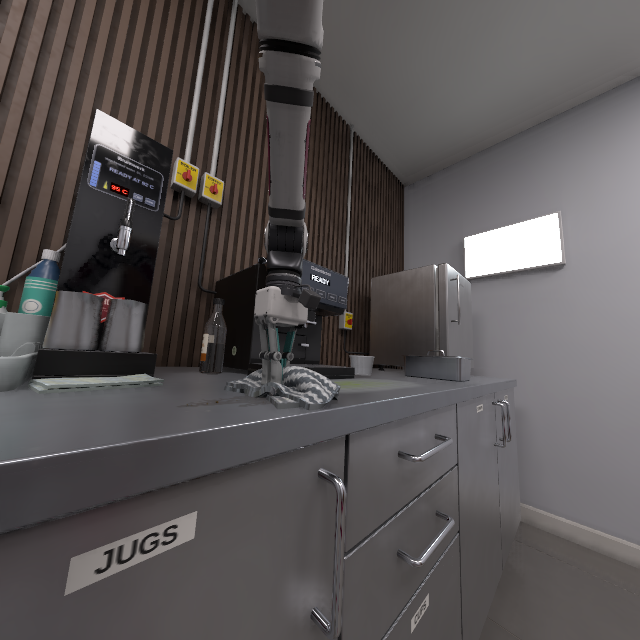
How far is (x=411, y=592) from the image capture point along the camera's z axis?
46.8 cm

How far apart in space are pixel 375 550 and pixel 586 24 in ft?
7.677

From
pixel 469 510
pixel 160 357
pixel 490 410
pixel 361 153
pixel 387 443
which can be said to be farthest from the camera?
pixel 361 153

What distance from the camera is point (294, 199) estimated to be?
1.223ft

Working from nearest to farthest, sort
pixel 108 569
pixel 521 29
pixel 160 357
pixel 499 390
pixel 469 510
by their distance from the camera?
pixel 108 569 < pixel 469 510 < pixel 160 357 < pixel 499 390 < pixel 521 29

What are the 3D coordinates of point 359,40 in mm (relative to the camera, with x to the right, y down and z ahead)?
(212, -1497, 1315)

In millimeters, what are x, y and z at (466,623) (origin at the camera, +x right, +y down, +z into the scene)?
(391, 810, 655)

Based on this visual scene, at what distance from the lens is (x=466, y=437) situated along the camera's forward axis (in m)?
0.756

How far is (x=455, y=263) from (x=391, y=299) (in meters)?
0.871

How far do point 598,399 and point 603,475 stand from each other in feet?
1.275

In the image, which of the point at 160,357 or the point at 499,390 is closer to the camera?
the point at 160,357

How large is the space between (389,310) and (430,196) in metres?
1.389

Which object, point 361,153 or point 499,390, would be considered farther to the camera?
point 361,153

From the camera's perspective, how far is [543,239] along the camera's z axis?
5.124 ft

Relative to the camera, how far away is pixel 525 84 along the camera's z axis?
147.7cm

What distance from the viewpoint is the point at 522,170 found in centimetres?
173.7

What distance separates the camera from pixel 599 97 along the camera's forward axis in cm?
150.8

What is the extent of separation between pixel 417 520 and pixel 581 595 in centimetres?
125.3

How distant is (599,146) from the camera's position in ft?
4.847

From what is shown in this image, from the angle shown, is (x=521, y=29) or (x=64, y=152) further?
(x=521, y=29)

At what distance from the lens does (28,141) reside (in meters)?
0.689

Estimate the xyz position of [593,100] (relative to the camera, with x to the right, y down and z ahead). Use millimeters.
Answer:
(1699, -1364, 1525)

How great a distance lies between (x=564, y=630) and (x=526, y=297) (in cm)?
154.2
